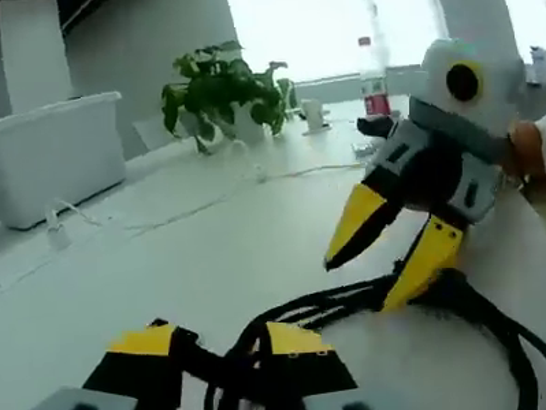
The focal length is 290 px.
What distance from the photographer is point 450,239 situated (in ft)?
0.412

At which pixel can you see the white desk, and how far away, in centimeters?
[117,263], 29.0 centimeters

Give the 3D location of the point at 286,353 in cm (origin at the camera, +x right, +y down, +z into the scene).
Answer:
(0.6, 4.9, 8.7)

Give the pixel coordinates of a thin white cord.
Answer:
(173, 219)

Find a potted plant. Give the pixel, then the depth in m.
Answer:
(219,99), 0.756 m

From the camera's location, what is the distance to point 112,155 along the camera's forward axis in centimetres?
65.6

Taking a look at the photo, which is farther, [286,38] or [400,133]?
[286,38]

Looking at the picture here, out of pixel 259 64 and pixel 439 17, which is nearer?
pixel 439 17

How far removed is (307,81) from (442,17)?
136.2 cm

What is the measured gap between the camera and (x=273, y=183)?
0.466 metres

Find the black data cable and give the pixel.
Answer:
[519, 377]

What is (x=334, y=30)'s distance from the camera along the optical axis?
2.047 metres

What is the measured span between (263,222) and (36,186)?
1.656 ft

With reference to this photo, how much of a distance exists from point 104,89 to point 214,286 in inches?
154.66

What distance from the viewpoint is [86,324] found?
19.2 cm

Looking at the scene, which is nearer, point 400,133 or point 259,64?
point 400,133

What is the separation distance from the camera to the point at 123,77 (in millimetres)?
2934

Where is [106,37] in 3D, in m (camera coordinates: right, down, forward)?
(-2.082, -2.179, 2.802)

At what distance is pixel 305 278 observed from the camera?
0.750 ft

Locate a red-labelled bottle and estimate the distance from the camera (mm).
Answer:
[374,85], 612 mm

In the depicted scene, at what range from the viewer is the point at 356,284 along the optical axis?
19.3cm

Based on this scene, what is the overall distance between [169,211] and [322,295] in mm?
311
